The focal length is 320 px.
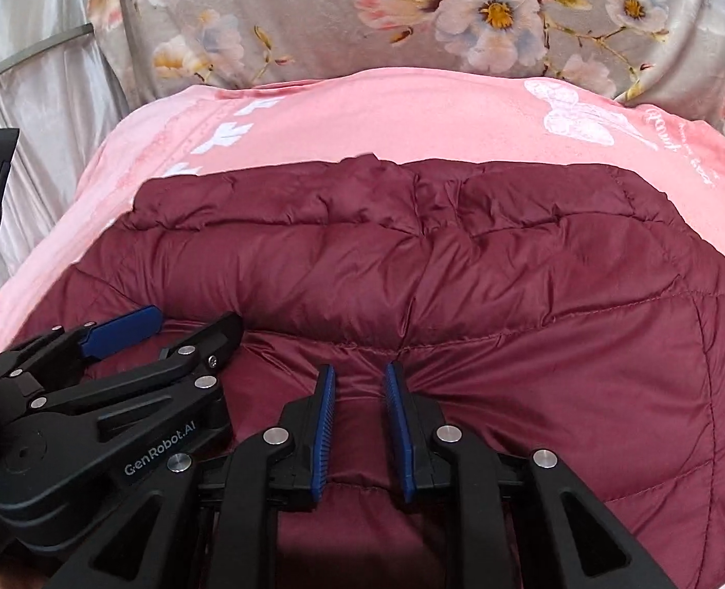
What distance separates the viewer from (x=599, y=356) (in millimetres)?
89

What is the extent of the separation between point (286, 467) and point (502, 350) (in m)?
0.079

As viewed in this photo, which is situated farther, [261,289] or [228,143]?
[228,143]

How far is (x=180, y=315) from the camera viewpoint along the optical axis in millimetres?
159

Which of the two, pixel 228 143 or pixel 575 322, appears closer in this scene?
pixel 575 322

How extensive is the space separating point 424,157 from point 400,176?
148 millimetres

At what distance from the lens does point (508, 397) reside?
9.3cm

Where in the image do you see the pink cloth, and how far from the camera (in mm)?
[408, 121], 374 mm

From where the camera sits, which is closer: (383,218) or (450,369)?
(450,369)

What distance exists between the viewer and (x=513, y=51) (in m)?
0.428

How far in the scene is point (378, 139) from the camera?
350 millimetres

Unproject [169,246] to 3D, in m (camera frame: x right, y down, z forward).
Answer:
(-0.126, -0.031, 0.179)

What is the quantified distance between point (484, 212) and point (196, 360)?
0.487ft

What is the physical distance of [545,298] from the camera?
0.106 meters

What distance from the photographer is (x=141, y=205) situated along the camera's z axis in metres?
0.219

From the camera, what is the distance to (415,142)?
331 millimetres

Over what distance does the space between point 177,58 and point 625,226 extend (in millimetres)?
894

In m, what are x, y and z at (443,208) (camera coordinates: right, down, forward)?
(0.043, -0.046, 0.161)
